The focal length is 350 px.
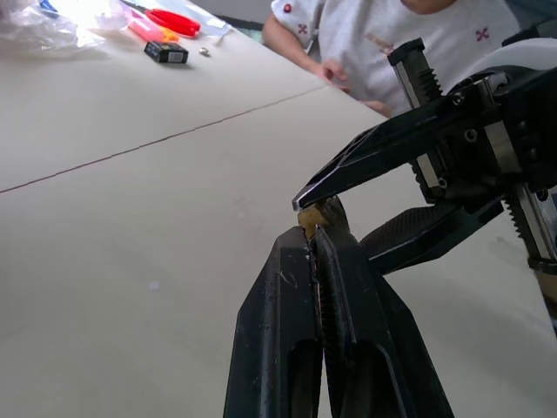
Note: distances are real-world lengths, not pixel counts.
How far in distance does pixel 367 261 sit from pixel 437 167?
0.09 meters

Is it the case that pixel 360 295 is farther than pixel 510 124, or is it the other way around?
pixel 510 124

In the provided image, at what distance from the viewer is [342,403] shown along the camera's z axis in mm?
62

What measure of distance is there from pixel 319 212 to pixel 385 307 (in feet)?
0.16

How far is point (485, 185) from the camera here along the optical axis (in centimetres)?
13.3

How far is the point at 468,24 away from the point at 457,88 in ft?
2.30

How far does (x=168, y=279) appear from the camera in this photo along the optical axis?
19.7cm

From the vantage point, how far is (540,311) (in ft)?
1.13

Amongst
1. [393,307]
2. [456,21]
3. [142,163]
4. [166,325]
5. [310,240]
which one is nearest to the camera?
[393,307]

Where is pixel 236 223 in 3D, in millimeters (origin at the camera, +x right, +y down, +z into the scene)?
(-33, 10, 261)

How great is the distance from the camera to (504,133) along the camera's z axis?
11.7 cm

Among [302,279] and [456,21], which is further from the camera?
[456,21]

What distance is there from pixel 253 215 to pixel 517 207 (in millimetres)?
186

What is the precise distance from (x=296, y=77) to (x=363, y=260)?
642 mm

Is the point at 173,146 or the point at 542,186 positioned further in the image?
the point at 173,146

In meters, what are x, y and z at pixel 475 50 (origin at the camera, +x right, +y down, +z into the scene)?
(0.392, -0.321, 0.675)

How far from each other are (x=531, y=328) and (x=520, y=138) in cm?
28.3

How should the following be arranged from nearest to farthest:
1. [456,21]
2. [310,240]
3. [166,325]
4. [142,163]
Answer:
1. [310,240]
2. [166,325]
3. [142,163]
4. [456,21]

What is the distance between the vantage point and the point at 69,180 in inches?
8.88

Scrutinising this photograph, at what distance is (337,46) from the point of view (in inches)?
29.81

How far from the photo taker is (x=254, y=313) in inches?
2.55

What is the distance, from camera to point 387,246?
113mm

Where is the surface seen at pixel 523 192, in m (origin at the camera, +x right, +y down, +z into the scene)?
(0.089, -0.007, 0.123)
